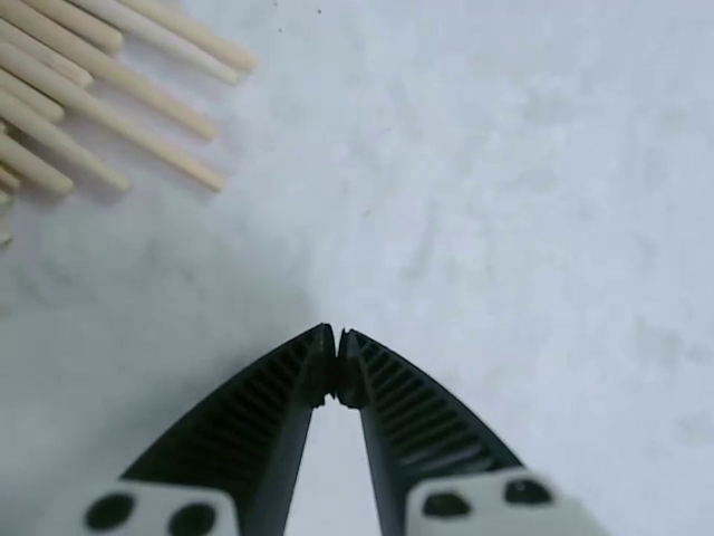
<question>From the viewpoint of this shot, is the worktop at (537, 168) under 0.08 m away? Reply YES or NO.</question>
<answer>NO.</answer>
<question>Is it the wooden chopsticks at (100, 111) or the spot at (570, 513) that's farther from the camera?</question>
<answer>I think the wooden chopsticks at (100, 111).</answer>
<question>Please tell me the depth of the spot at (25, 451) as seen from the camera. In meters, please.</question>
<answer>Looks like 0.123 m.</answer>
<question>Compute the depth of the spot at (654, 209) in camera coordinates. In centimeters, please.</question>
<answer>That's 16.8 cm.</answer>
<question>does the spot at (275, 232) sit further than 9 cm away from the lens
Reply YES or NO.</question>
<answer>YES.</answer>
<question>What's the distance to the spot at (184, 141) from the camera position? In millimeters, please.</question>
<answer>Maybe 136 mm.</answer>
